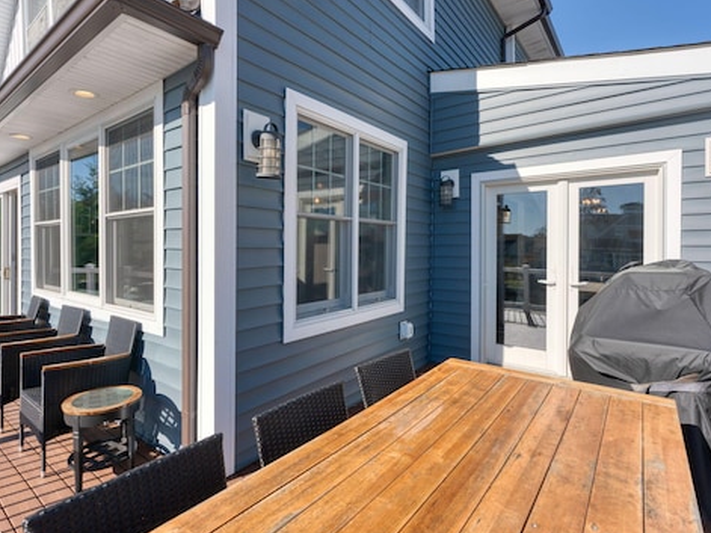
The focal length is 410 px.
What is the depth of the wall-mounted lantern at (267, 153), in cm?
257.4
